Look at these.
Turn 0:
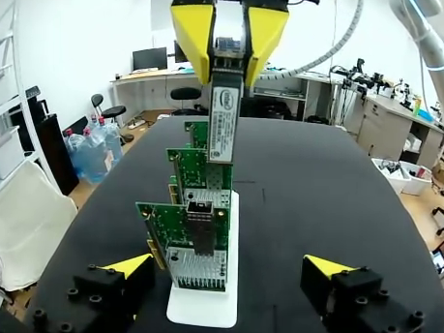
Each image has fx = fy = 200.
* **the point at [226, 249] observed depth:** 15.0 cm
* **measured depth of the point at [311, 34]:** 220.6 cm
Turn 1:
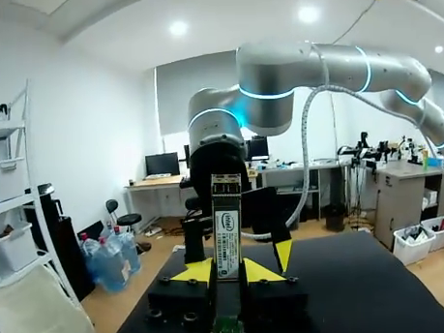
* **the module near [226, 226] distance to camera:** 10.4 cm
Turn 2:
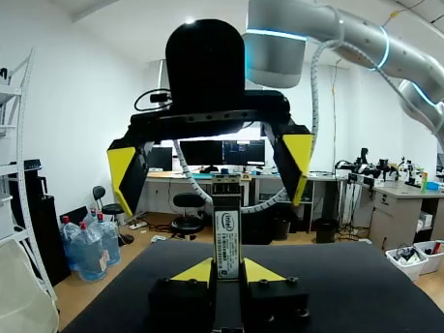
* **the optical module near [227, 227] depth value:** 10.5 cm
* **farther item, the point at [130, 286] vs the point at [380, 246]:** the point at [380, 246]
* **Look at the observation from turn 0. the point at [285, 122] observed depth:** 67.2 cm
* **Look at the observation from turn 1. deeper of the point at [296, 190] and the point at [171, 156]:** the point at [171, 156]
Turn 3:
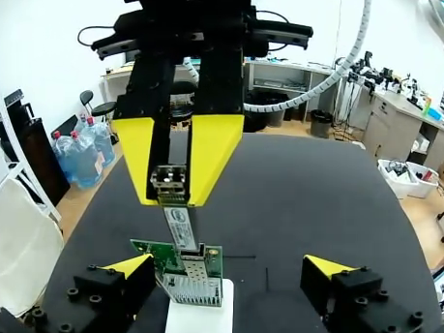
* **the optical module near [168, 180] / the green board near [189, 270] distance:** 9.2 cm
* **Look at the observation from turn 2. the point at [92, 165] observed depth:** 211.6 cm
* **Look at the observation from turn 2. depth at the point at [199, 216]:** 283.0 cm
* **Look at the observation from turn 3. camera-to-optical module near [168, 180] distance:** 7.9 cm
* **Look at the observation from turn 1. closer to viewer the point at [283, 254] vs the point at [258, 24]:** the point at [283, 254]
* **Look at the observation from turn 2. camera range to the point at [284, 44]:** 24.9 cm
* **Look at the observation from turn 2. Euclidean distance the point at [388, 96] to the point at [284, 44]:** 333.6 cm
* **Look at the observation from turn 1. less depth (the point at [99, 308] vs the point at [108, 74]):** the point at [99, 308]
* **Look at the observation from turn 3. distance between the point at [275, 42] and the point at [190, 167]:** 9.1 cm
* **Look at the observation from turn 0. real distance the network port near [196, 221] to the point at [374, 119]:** 211.2 cm
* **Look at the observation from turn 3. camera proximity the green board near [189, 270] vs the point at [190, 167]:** the point at [190, 167]
